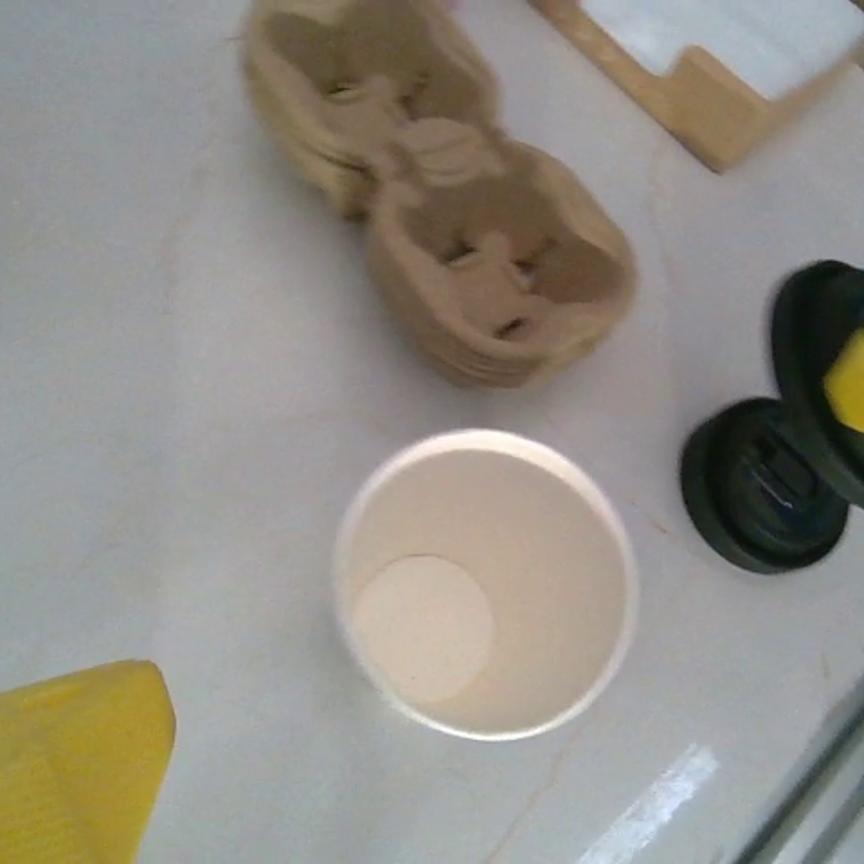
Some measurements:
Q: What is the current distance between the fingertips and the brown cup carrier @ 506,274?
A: 27.6 centimeters
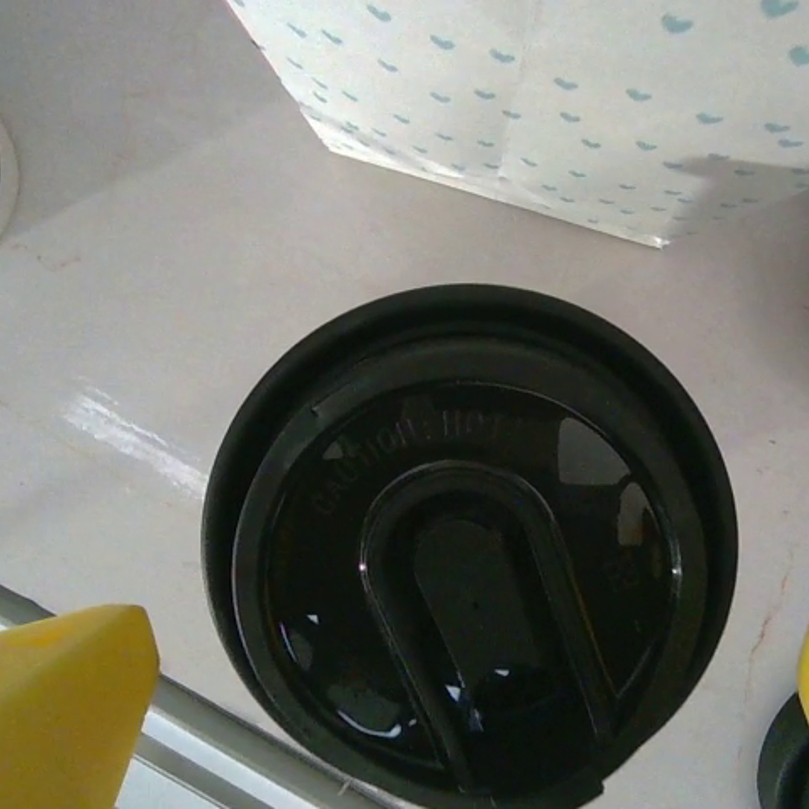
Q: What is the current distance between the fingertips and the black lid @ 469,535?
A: 1.5 centimeters
